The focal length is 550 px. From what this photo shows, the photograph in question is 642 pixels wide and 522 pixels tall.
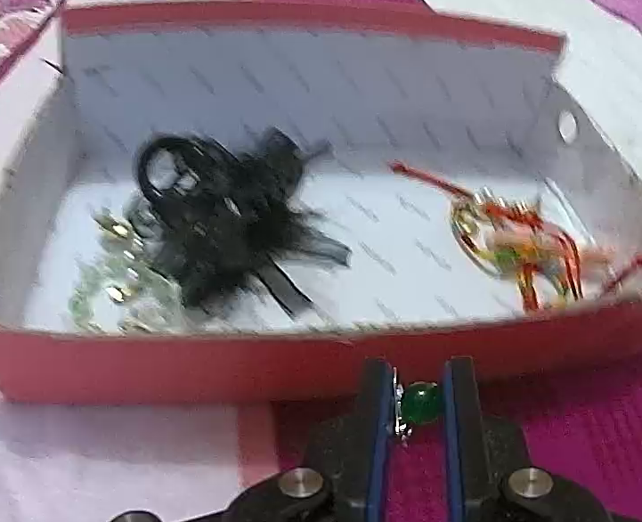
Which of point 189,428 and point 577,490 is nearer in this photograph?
point 577,490

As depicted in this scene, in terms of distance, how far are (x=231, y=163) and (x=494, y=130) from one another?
0.559 feet

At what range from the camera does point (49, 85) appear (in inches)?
13.44

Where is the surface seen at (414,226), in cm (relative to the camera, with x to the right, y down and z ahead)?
(4.5, -1.7, 26.0)

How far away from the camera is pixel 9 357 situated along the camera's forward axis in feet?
0.515

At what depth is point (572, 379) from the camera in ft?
0.655

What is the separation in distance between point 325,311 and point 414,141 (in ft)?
0.452

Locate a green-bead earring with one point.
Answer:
[421,402]

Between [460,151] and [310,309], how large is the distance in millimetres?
154

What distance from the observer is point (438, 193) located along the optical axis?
28.1 cm

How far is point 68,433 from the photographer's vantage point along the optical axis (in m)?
0.174

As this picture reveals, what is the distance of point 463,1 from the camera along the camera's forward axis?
53.4cm

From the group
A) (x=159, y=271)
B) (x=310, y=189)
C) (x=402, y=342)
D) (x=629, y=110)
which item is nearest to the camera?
(x=402, y=342)

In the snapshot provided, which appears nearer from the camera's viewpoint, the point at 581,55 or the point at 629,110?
the point at 629,110

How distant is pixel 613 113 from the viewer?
1.183ft

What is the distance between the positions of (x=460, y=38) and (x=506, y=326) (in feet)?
0.544

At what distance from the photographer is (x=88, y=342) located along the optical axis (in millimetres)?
152

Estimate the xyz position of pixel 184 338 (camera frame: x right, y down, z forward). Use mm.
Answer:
(-39, 22, 152)

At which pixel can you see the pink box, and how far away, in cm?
(335, 366), 17.1 cm
